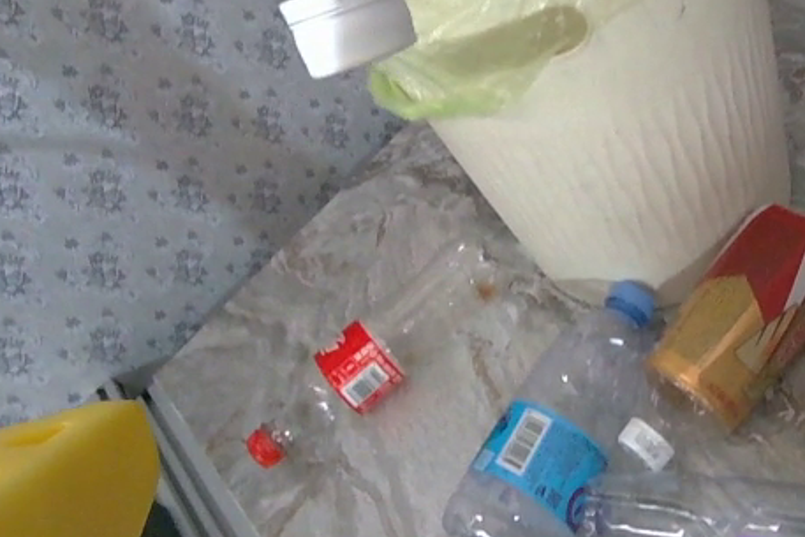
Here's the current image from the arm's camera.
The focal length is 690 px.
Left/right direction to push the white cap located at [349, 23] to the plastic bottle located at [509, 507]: right.
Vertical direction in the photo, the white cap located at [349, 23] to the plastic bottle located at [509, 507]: down.
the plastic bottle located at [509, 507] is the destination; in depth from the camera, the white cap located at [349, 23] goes farther
